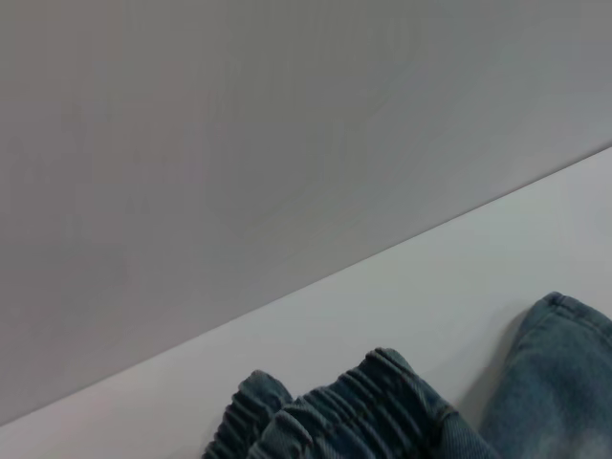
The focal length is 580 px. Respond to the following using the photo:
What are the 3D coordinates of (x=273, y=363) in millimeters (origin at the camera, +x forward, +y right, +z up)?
(350, -15, -79)

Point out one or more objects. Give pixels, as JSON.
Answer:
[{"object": "waist", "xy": [354, 411]}]

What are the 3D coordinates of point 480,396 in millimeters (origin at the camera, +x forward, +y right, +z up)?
(351, 108, -98)

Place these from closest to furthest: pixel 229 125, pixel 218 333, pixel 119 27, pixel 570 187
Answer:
pixel 119 27 < pixel 229 125 < pixel 218 333 < pixel 570 187

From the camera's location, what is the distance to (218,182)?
297 mm

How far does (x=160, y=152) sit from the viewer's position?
26.5 cm

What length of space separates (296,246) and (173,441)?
0.135 m

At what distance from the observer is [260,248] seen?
0.349 metres

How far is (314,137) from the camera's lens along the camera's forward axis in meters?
0.322

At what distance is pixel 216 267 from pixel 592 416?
0.234 metres

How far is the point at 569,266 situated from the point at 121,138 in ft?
1.158

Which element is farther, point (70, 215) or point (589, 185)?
point (589, 185)

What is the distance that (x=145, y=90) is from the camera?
0.798 feet

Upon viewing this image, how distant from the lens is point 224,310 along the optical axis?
0.362 meters

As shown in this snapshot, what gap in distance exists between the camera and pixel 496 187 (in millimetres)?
499

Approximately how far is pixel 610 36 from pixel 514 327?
0.823 ft

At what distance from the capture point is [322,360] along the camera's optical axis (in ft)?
1.169

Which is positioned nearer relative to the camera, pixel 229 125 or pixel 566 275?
pixel 229 125
